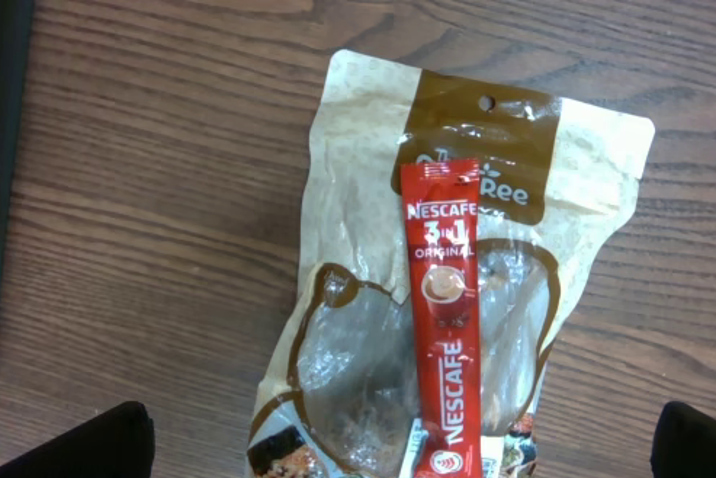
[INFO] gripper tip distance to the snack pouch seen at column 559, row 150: 168 millimeters.
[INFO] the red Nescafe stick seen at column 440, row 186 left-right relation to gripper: Right.
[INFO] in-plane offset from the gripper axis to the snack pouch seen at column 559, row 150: Right by 76 millimeters / up by 23 millimeters.
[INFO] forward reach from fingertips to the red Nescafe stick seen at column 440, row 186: 124 millimeters.
